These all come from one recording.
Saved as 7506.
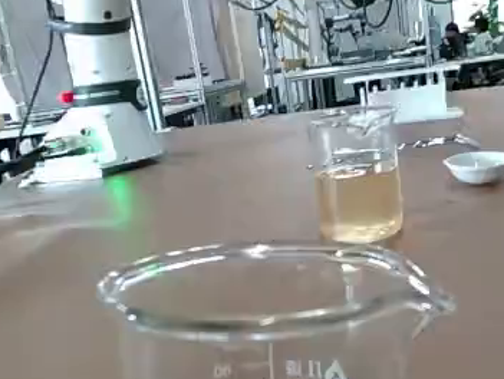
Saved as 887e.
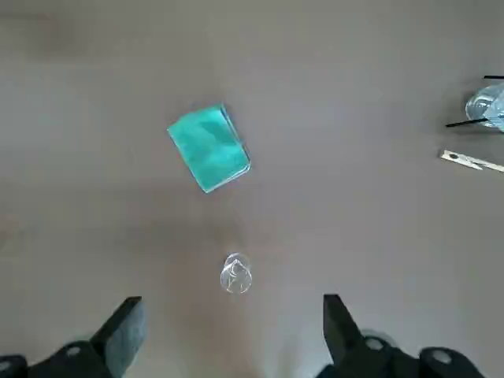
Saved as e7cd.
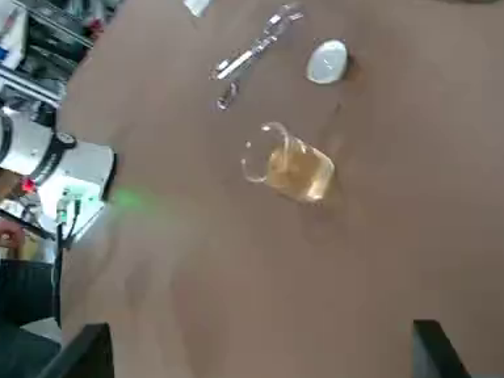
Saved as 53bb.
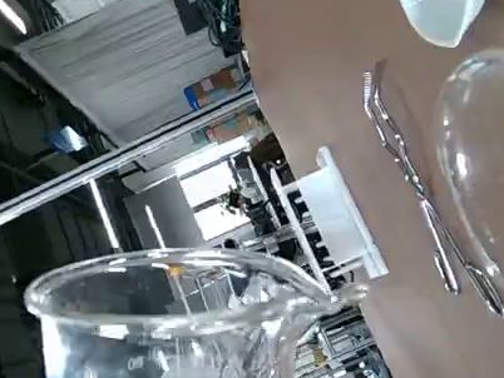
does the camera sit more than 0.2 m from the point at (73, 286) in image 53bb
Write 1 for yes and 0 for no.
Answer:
0
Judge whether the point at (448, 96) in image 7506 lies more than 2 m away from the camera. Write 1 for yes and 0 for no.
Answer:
0
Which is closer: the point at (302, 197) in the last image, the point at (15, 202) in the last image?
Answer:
The point at (302, 197) in the last image.
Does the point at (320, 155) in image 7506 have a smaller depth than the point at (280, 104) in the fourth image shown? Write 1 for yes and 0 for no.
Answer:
1
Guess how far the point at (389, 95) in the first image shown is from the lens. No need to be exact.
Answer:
~1.07 m.
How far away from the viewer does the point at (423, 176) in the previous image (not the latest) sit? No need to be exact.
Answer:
~0.55 m.
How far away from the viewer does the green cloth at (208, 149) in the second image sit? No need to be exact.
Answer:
~0.59 m.
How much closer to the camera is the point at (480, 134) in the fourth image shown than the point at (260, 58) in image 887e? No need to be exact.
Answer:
0.34 m.
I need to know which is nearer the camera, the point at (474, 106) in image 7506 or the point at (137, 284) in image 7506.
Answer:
The point at (137, 284) in image 7506.
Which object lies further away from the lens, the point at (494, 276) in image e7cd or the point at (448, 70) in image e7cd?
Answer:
The point at (448, 70) in image e7cd.
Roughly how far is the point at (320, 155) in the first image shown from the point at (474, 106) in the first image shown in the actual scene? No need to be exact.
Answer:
~0.80 m.
